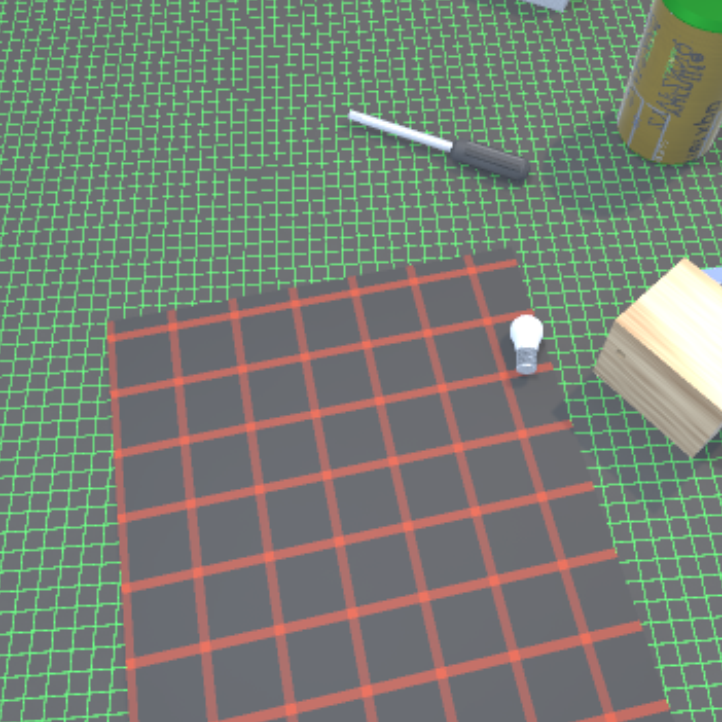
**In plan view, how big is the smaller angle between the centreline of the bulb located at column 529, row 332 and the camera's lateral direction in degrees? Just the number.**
84

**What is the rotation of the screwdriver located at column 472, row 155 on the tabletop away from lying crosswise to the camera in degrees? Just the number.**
24

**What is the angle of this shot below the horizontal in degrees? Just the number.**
63

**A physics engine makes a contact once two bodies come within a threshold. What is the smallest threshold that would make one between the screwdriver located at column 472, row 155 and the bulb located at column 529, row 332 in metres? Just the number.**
0.11

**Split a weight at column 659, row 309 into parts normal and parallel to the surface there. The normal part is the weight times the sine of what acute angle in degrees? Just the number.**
90

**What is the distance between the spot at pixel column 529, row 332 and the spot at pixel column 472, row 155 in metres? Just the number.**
0.14

